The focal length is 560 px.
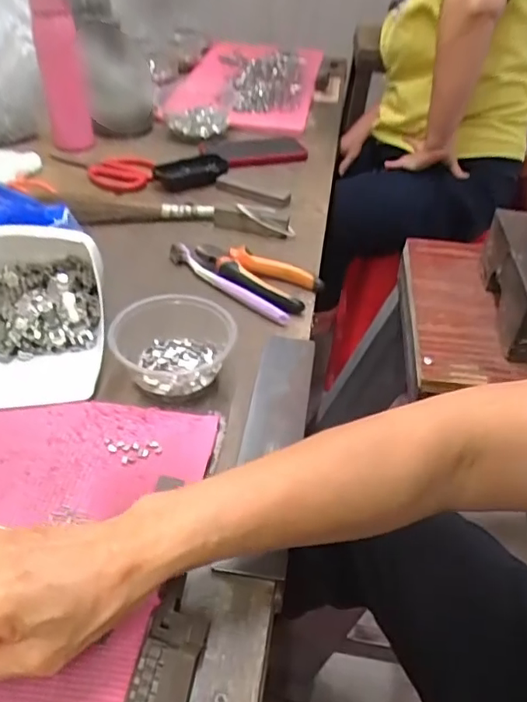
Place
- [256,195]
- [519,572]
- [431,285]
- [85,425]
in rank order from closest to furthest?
[85,425], [519,572], [431,285], [256,195]

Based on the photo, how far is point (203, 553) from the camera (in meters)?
0.310

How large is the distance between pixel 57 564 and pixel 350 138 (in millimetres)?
1260

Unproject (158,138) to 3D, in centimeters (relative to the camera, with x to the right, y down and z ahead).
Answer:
(-18.3, -36.9, 97.7)

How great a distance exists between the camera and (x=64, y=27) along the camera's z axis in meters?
0.809

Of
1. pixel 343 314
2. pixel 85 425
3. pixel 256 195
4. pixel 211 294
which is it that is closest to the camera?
pixel 85 425

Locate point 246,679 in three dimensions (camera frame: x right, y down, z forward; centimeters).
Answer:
(-1.0, 19.3, 32.9)

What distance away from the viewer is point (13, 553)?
28.4 centimetres

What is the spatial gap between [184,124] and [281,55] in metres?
0.462

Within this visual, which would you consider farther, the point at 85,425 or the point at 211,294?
the point at 211,294

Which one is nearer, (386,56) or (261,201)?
(261,201)

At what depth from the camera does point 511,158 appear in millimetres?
1237

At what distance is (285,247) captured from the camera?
73.1cm

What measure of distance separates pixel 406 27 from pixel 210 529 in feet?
4.534

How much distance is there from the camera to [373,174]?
4.082ft

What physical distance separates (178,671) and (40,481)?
17.1 cm

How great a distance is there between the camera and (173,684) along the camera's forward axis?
12.19 inches

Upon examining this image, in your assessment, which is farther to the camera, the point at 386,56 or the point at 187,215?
the point at 386,56

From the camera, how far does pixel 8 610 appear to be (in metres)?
0.268

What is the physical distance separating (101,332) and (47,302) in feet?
0.198

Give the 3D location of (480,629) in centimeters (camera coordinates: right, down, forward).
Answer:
(19.7, 25.3, 51.0)

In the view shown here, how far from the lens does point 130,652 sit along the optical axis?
0.325 meters

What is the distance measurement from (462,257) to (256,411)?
44.1 centimetres
